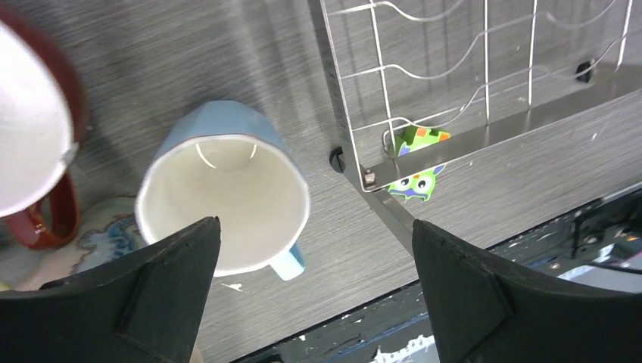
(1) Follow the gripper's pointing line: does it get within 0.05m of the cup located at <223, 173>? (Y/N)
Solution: N.
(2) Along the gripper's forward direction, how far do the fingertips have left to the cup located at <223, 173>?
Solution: 0.097m.
